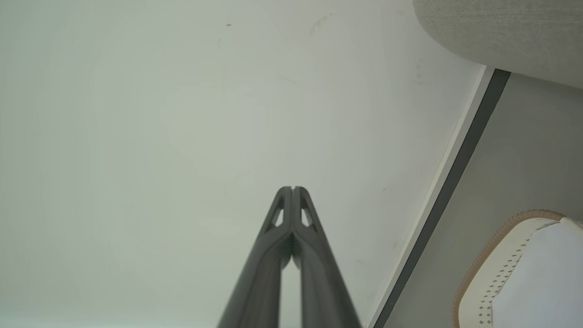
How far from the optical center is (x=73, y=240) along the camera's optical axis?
67.7cm

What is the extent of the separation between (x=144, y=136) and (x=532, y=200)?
80.6 cm

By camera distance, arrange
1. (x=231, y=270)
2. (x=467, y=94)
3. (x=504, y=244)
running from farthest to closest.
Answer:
(x=231, y=270)
(x=467, y=94)
(x=504, y=244)

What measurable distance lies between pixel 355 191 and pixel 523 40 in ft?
1.58

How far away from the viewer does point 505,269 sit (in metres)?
0.40

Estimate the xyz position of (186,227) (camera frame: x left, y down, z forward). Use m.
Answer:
(0.291, 0.175, 0.678)

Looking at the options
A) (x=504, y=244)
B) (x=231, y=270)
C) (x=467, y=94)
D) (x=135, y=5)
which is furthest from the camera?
(x=231, y=270)

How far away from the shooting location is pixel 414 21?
0.47m

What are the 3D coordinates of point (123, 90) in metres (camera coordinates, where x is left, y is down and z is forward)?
(0.341, -0.149, 0.510)

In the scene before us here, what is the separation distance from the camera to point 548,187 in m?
0.42

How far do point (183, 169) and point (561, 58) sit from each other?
24.89 inches

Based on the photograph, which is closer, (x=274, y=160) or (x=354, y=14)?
(x=354, y=14)

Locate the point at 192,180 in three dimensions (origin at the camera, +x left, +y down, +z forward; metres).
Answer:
(0.244, 0.042, 0.613)

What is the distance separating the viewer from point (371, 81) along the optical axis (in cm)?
52.0

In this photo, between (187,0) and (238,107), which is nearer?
(187,0)

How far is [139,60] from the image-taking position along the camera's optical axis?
0.49m

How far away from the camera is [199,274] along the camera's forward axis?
0.77 metres

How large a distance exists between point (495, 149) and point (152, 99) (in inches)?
29.62

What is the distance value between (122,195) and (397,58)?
71.2cm

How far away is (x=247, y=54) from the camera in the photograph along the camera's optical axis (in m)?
0.49

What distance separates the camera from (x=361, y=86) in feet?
1.72

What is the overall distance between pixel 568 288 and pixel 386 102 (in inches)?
16.88

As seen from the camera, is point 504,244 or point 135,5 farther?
point 135,5
